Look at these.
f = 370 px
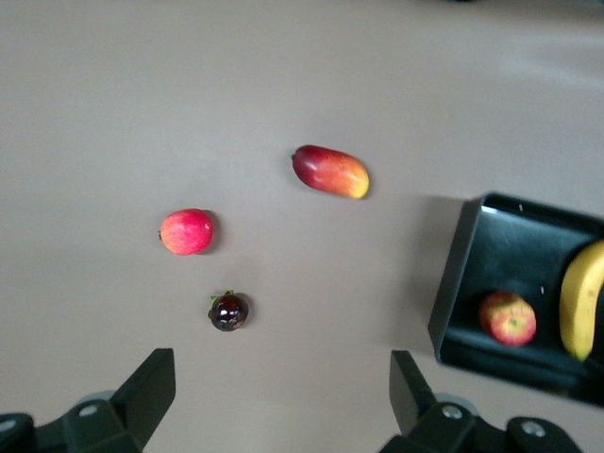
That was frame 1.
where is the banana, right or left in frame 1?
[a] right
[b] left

a

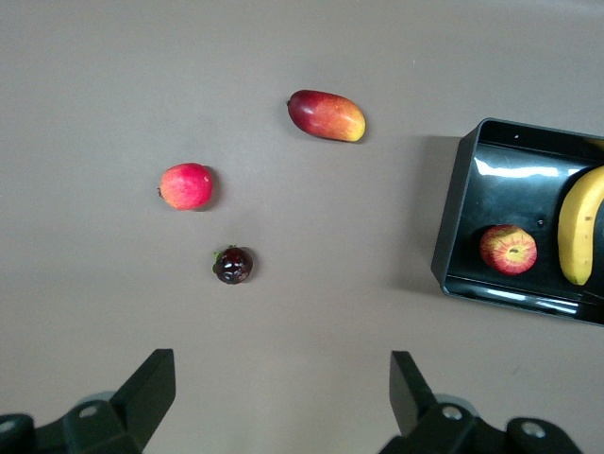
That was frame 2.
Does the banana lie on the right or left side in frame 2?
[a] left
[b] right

b

